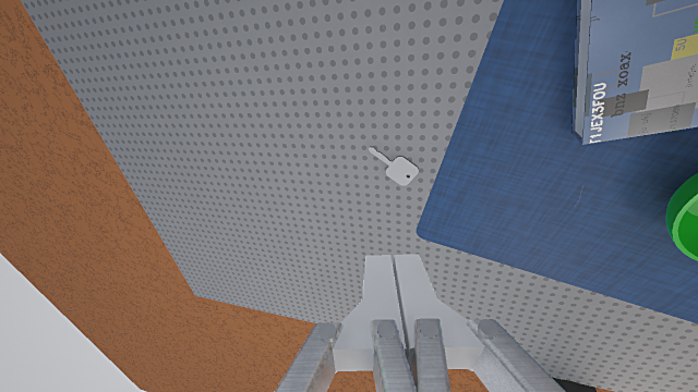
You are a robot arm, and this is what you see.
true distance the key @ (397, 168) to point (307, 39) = 0.147 m
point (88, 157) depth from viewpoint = 1.599 m
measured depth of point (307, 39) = 0.253 m
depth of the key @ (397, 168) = 0.292 m
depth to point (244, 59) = 0.280 m
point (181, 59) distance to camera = 0.301 m
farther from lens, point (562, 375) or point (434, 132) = Point (562, 375)
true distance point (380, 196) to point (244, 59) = 0.199 m
